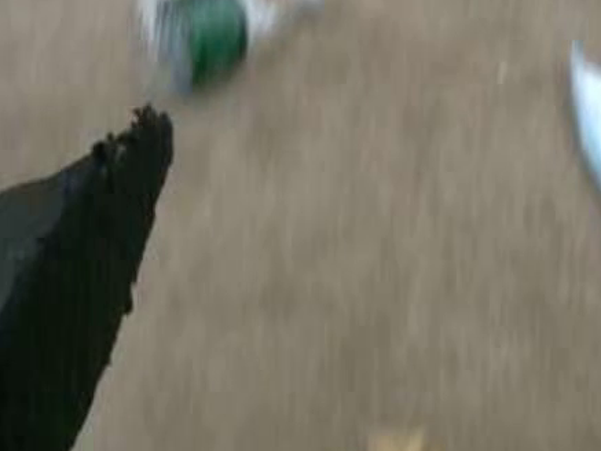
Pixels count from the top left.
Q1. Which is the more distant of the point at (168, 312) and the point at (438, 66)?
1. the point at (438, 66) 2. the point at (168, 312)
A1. 1. the point at (438, 66)

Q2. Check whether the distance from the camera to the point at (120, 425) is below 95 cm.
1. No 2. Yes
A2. 2. Yes

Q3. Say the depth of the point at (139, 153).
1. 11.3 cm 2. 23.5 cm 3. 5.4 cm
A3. 1. 11.3 cm

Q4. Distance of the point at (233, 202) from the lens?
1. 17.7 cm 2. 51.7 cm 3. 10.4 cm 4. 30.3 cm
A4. 2. 51.7 cm

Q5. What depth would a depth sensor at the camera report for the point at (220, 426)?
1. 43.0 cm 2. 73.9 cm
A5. 1. 43.0 cm

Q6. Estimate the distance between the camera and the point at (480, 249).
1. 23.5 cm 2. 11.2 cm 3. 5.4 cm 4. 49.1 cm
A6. 4. 49.1 cm

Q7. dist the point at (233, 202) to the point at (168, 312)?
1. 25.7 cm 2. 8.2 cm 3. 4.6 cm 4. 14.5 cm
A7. 2. 8.2 cm

